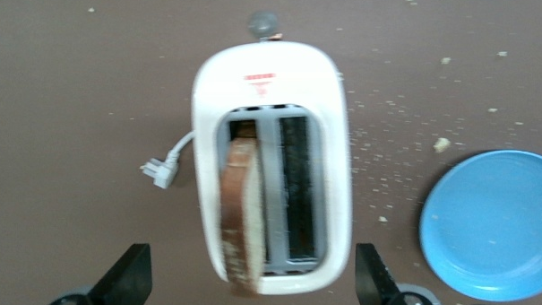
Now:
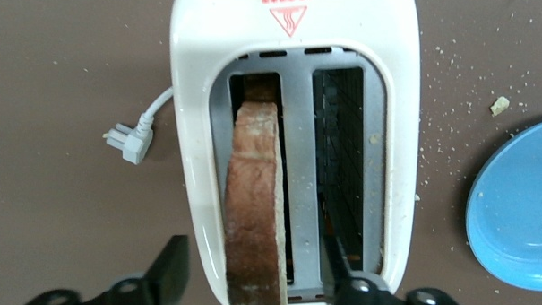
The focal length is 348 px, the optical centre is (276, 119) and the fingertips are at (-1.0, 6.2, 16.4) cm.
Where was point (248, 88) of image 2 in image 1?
[240, 129]
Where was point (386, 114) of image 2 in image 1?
[323, 144]
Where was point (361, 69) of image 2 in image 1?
[305, 117]
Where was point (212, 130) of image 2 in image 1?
[217, 155]
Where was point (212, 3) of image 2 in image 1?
[217, 80]
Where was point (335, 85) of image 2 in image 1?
[293, 127]
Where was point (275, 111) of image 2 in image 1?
[254, 143]
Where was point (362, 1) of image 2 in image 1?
[302, 78]
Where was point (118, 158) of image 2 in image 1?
[150, 184]
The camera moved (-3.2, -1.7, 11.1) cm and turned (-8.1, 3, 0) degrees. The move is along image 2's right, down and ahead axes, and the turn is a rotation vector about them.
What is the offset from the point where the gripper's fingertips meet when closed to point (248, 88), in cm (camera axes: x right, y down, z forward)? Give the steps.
Same point in image 1: (240, 129)
Lens distortion: small
Without the rotation = (240, 129) rotated by (8.1, -3, 0) degrees = (221, 80)
Disparity in x = 221 - 248 = -27 px
Pixels from centre = 221 - 276 = -55 px
Depth = (focal length * move right - pixels from centre * move ahead) / disparity = (348 * (-3.2) - (-55) * 11.1) / (-27) = (-1113.6 - (-610.5)) / (-27) = -503.1 / (-27) = 18.6 cm
Right of the camera = (x - centre x) * depth / focal length = (248 - 276) * 18.6 / 348 = -1.5 cm
Down from the camera = (y - centre y) * depth / focal length = (88 - 119) * 18.6 / 348 = -1.7 cm
Offset = (right, down, depth) - fingertips = (-1.5, -1.7, 18.6) - (-1.0, 6.2, 16.4) = (-0.5, -7.9, 2.2) cm
Between the fingers? no
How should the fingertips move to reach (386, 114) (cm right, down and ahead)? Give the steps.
Same point in image 1: (323, 144)
Lens distortion: small
Without the rotation = (323, 144) rotated by (8.1, -3, 0) degrees = (305, 95)
Disparity in x = 305 - 386 = -81 px
Pixels from centre = 305 - 276 = 29 px
Depth = (focal length * move right - pixels from centre * move ahead) / disparity = (348 * (-3.2) - 29 * 11.1) / (-81) = (-1113.6 - 321.9) / (-81) = -1435.5 / (-81) = 17.7 cm
Right of the camera = (x - centre x) * depth / focal length = (386 - 276) * 17.7 / 348 = 5.6 cm
Down from the camera = (y - centre y) * depth / focal length = (114 - 119) * 17.7 / 348 = -0.3 cm
Offset = (right, down, depth) - fingertips = (5.6, -0.3, 17.7) - (-1.0, 6.2, 16.4) = (6.6, -6.5, 1.3) cm
Between the fingers? no
